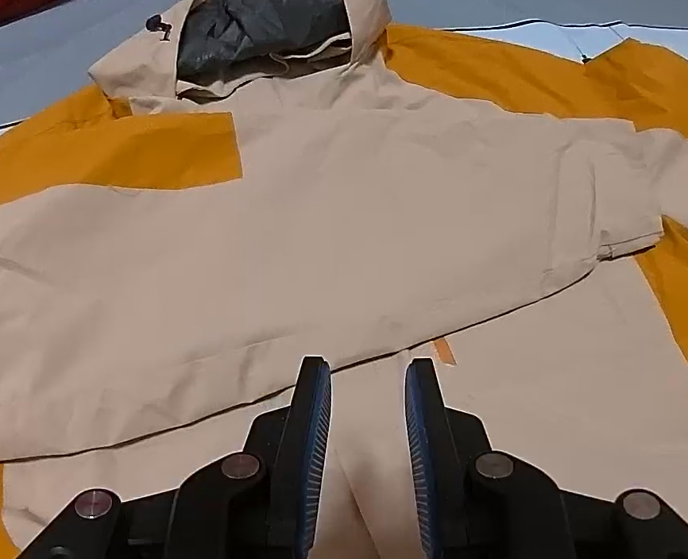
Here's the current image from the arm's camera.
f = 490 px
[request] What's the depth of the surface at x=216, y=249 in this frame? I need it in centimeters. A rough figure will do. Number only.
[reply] 30
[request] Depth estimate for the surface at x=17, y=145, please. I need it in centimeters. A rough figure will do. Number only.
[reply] 34
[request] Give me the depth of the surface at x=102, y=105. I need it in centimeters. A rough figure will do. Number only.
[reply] 38
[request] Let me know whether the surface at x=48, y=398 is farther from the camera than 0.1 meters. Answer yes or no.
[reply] yes
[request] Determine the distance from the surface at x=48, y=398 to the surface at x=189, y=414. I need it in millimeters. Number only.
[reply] 90
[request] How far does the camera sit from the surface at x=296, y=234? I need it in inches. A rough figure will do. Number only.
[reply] 12
